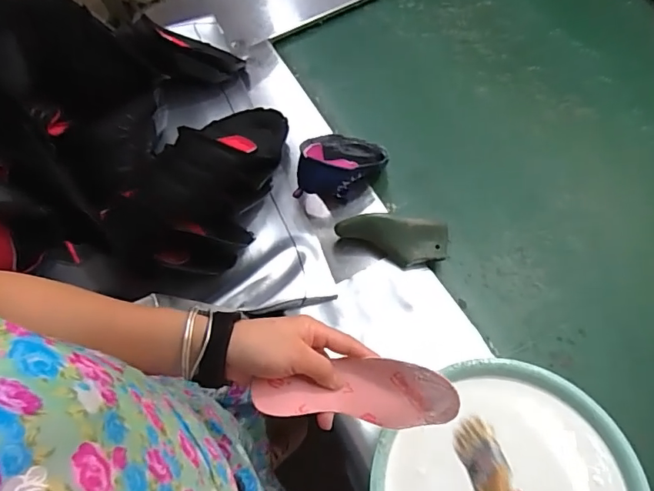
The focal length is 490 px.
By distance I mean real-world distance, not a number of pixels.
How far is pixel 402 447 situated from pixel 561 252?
1.423ft

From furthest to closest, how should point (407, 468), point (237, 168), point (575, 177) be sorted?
point (575, 177), point (237, 168), point (407, 468)

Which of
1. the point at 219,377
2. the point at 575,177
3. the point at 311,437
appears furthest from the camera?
the point at 311,437

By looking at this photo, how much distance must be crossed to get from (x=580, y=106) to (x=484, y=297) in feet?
1.432

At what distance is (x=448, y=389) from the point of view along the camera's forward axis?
42.5cm

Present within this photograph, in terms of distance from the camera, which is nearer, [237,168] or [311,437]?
[237,168]

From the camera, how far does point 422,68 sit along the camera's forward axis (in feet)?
3.306

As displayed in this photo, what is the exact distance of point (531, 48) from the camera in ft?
3.292

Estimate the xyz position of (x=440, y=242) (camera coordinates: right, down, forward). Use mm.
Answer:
(182, -6, 787)

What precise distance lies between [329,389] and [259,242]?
17.13 inches

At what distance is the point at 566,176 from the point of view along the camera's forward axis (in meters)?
0.873

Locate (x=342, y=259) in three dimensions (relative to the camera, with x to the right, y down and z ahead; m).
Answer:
(0.026, 0.024, 0.815)

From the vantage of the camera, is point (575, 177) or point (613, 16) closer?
point (575, 177)

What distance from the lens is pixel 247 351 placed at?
16.08 inches

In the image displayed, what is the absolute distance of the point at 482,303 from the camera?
79.4cm

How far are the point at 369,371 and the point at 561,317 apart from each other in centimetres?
47.1

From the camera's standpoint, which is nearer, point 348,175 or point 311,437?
point 348,175

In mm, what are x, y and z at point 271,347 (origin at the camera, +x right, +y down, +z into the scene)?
(-46, 86, 412)

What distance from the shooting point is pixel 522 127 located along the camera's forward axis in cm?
93.2

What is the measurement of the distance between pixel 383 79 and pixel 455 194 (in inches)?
11.60

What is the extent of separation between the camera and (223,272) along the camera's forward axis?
0.776 m

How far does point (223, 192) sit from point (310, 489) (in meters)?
0.833

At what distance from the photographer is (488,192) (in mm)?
888
